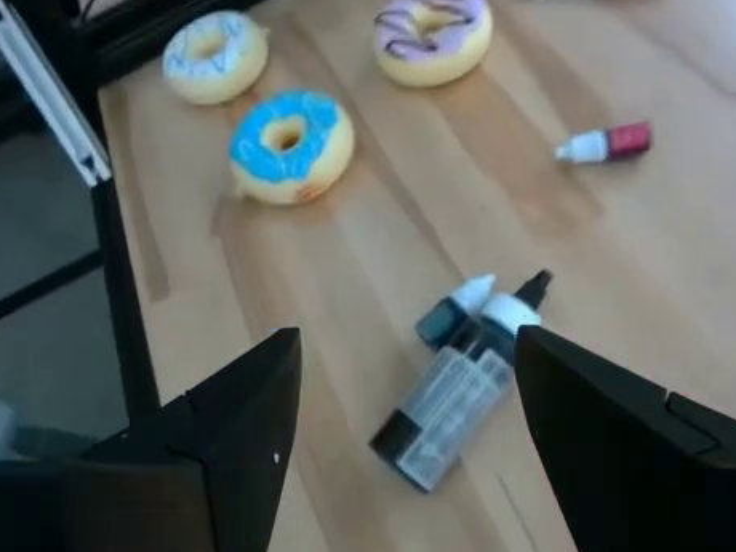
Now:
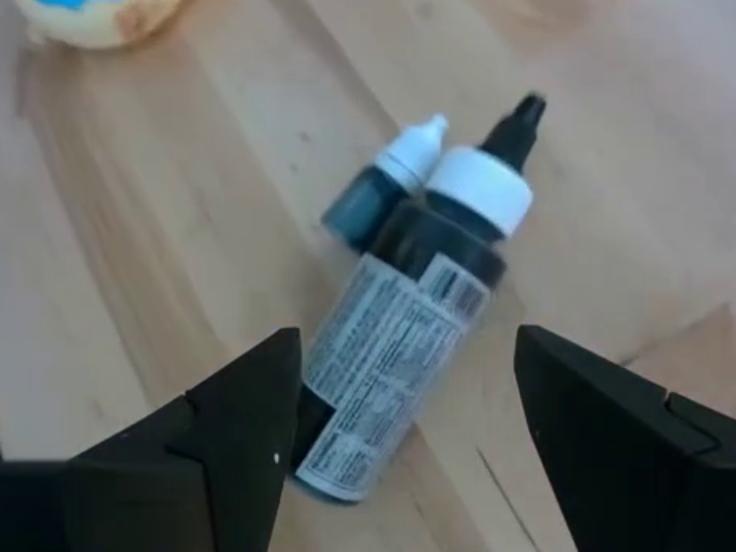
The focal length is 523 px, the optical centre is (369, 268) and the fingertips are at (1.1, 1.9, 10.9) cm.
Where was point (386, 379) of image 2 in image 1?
[452, 416]
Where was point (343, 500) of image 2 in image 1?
[422, 487]
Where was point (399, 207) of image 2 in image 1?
[465, 322]
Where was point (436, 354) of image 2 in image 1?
[482, 405]
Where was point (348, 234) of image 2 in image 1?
[431, 335]
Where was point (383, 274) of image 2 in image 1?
[455, 357]
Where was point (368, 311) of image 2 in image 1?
[446, 376]
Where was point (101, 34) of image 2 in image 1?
[283, 198]
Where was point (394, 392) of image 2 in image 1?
[456, 424]
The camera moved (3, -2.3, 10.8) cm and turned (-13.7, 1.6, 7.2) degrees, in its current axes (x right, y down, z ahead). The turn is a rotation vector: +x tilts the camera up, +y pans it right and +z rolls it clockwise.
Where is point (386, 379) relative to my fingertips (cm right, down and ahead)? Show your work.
Match in image 1: (452, 416)
Lens distortion: small
With the camera's turn undone = (452, 416) rotated by (13.7, -1.6, -7.2) degrees = (444, 277)
Disparity in y = 277 - 379 = -102 px
Pixels from centre = 277 - 268 = 9 px
Depth = (focal length * move down - pixels from centre * move ahead) / disparity = (523 * (-2.3) - 9 * 10.8) / (-102) = (-1202.9 - 97.2) / (-102) = -1300.1 / (-102) = 12.7 cm
Right of the camera = (x - centre x) * depth / focal length = (386 - 369) * 12.7 / 523 = 0.4 cm
Down from the camera = (y - centre y) * depth / focal length = (379 - 268) * 12.7 / 523 = 2.7 cm
Offset = (right, down, depth) - fingertips = (0.4, 2.7, 12.7) - (1.1, 1.9, 10.9) = (-0.7, 0.8, 1.8) cm
Between the fingers? maybe
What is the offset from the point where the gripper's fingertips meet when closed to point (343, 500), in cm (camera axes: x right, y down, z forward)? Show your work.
Match in image 1: (422, 487)
Lens distortion: small
With the camera's turn undone = (422, 487) rotated by (13.7, -1.6, -7.2) degrees = (422, 344)
Disparity in y = 344 - 500 = -156 px
Pixels from centre = 344 - 268 = 76 px
Depth = (focal length * move down - pixels from centre * move ahead) / disparity = (523 * (-2.3) - 76 * 10.8) / (-156) = (-1202.9 - 820.8) / (-156) = -2023.7 / (-156) = 13.0 cm
Right of the camera = (x - centre x) * depth / focal length = (343 - 369) * 13.0 / 523 = -0.6 cm
Down from the camera = (y - centre y) * depth / focal length = (500 - 268) * 13.0 / 523 = 5.8 cm
Offset = (right, down, depth) - fingertips = (-0.6, 5.8, 13.0) - (1.1, 1.9, 10.9) = (-1.7, 3.9, 2.1) cm
Between the fingers? no
